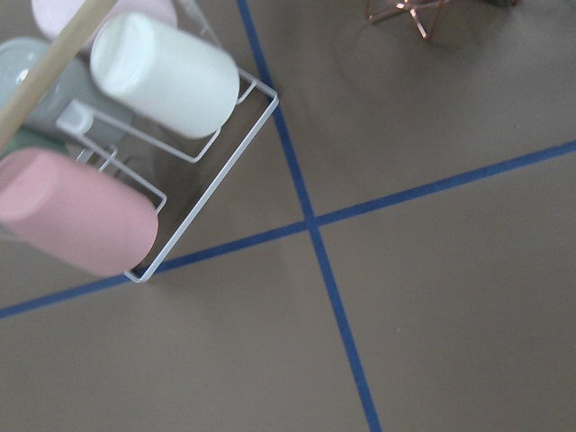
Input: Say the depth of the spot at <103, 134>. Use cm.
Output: about 31.5cm
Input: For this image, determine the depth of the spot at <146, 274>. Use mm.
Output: about 405mm
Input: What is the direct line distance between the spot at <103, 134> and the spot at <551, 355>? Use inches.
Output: about 16.2in
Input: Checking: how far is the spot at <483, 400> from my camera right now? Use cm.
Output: about 36.1cm
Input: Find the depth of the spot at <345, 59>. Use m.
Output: about 0.416m
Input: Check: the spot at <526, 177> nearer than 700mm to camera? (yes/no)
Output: yes
